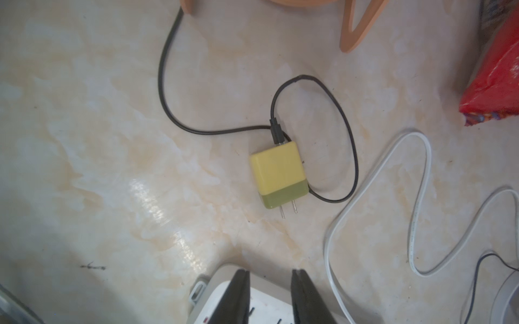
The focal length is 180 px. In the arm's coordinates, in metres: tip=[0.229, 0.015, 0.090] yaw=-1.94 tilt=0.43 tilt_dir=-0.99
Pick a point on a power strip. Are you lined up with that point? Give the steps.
Power strip: pixel (271, 299)
Going straight down, the gripper lands at: (241, 214)
Offset right in the image ≈ 0.027 m
Offset up in the image ≈ -0.080 m
Image right, in the arm's axes = (cos(yaw), sin(yaw)) = (cos(-1.94), sin(-1.94)) = (-0.361, -0.933)
Image up, in the arm's axes = (-sin(yaw), cos(yaw)) = (0.933, -0.361)
Move = offset right × image right + offset up × image up = 0.027 × (-0.361, -0.933) + (-0.080) × (0.933, -0.361) = (-0.084, 0.004) m
New position = tip + move = (0.229, 0.015) + (-0.084, 0.004) = (0.145, 0.019) m
Distance to move = √((-0.084)² + 0.004²) = 0.084 m
Lined up (within 0.02 m)? 0.084 ≥ 0.02, so no
